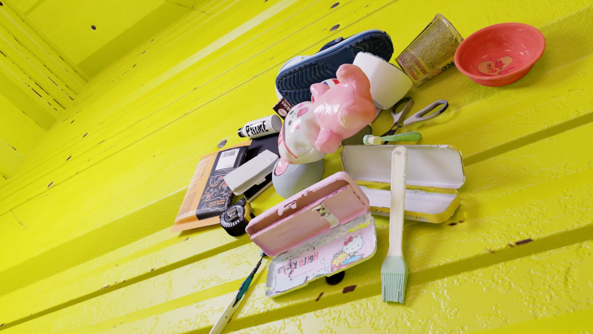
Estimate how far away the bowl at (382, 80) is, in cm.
78.2
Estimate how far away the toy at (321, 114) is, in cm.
71.3
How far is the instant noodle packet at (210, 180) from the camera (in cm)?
94.1
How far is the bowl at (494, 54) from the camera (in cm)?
68.4
